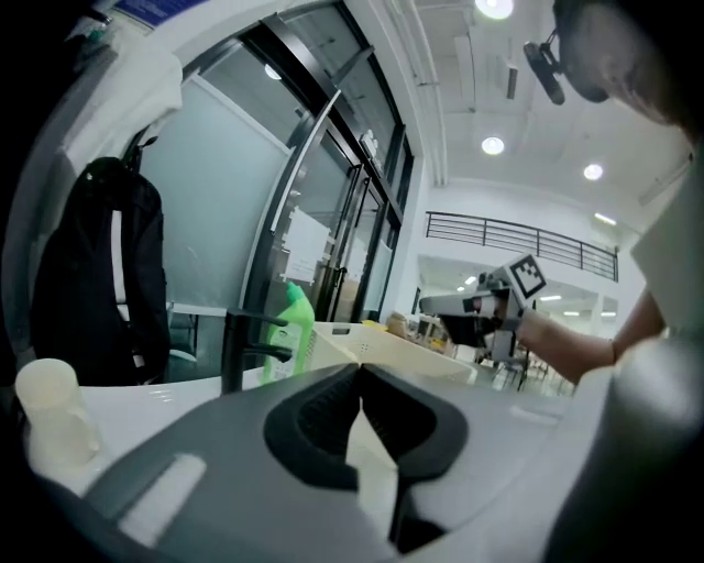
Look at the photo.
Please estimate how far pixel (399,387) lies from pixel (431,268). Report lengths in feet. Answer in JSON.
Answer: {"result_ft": 16.4}
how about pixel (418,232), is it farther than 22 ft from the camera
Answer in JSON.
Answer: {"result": false}
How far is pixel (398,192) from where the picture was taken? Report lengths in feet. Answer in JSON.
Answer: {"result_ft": 10.8}
